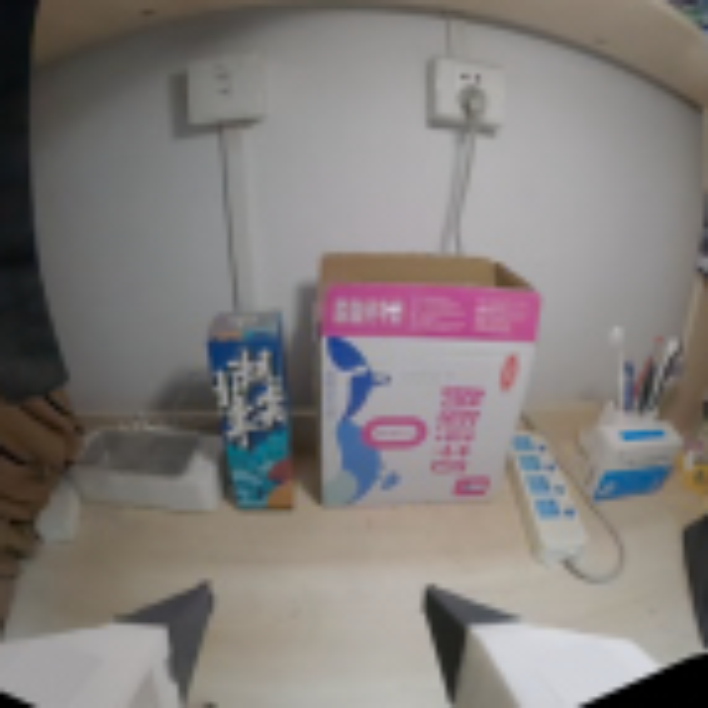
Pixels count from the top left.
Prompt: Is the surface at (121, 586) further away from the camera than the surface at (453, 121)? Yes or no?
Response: no

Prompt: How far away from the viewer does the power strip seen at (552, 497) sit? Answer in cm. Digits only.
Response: 48.0

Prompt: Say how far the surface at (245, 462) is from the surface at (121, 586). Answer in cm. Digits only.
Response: 20.5

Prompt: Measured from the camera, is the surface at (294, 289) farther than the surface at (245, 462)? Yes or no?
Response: yes

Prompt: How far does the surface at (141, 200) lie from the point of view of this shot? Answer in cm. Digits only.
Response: 49.9

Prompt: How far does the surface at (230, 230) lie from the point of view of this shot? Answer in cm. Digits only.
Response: 53.4

